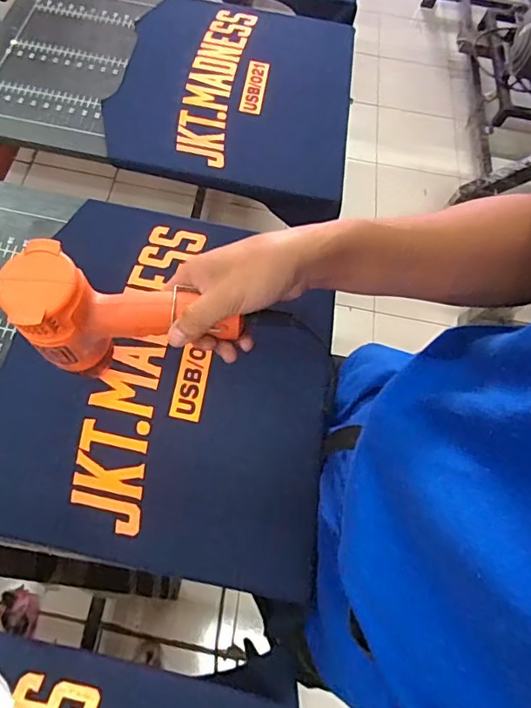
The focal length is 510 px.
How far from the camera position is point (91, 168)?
2.280ft

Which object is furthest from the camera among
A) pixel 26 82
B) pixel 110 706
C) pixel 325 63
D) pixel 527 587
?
pixel 325 63

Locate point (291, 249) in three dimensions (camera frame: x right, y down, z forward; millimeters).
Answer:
(16, -81, 368)

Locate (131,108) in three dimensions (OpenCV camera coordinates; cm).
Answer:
(-21.1, -38.7, 71.2)

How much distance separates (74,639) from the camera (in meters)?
1.241

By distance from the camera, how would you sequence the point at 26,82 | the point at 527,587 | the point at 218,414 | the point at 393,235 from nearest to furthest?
the point at 527,587, the point at 393,235, the point at 218,414, the point at 26,82

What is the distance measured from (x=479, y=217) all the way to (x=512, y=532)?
239 mm

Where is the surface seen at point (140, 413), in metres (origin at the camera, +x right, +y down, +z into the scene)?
(-0.143, 0.058, 0.569)

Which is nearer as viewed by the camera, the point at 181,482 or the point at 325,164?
the point at 181,482

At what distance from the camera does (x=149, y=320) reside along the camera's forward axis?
1.318ft

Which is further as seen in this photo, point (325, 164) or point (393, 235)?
point (325, 164)

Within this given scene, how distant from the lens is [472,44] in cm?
204.7

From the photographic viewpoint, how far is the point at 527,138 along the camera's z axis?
214.7 centimetres

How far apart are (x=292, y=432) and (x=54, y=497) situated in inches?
10.14

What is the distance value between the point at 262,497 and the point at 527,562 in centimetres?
32.4

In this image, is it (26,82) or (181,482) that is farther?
(26,82)

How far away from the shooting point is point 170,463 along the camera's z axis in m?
0.563

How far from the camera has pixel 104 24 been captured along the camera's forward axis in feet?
2.514

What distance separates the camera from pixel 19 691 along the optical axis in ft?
1.585

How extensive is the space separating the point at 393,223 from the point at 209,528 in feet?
1.153

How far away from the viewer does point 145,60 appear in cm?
75.4

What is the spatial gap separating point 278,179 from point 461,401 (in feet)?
1.515

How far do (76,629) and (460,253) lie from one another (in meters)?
1.236
